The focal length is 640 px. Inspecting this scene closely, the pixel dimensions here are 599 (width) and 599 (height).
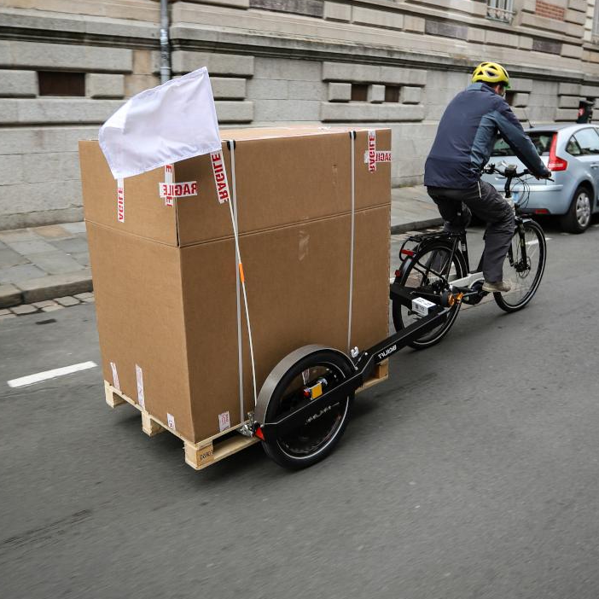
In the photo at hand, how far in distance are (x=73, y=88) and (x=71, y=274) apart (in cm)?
347

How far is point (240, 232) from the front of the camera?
288cm

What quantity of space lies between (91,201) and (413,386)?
7.68ft

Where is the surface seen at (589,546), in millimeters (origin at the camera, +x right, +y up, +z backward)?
(1193, -1017, -2655)

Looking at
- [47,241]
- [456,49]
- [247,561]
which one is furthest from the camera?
[456,49]

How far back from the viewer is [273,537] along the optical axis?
2732mm

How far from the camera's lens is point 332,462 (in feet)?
11.0

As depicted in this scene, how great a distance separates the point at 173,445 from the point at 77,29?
693cm

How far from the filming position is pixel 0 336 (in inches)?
206

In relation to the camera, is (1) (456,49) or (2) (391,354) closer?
(2) (391,354)

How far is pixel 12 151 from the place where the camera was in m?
8.26

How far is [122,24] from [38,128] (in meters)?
1.89

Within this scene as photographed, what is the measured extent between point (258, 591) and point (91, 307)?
163 inches

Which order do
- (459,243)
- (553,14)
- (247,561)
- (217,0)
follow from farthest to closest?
(553,14), (217,0), (459,243), (247,561)

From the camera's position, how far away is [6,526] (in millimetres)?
2803

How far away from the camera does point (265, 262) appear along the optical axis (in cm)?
305

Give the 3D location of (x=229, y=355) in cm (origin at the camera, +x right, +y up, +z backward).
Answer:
(-33, -26, -298)

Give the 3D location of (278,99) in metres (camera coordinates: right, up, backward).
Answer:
(-0.36, 3.45, -11.09)

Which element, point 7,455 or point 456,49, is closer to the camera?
point 7,455

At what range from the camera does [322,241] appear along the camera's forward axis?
10.9 feet

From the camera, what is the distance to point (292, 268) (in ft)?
10.5

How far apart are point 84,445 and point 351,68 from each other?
33.6ft
